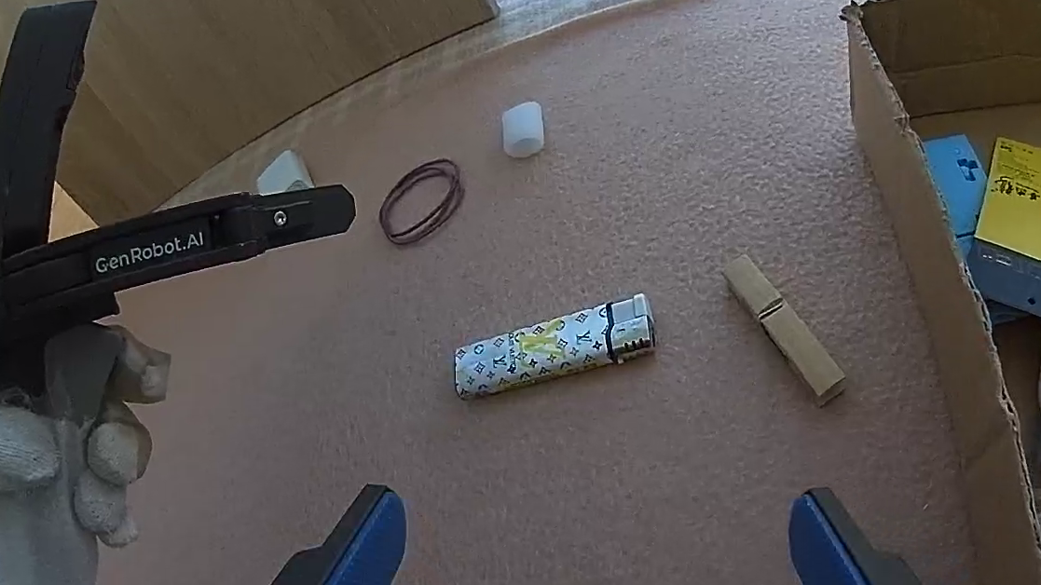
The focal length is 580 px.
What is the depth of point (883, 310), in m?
0.187
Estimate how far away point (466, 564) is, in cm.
20.6
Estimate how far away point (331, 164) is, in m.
0.353
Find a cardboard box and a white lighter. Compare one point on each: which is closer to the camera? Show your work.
Cardboard box: pixel (1008, 60), depth ≈ 17.3 cm
White lighter: pixel (609, 333), depth ≈ 21.1 cm
Comparison: 17.3 < 21.1
Closer: cardboard box
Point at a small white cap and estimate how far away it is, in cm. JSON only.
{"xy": [522, 123], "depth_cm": 27.6}
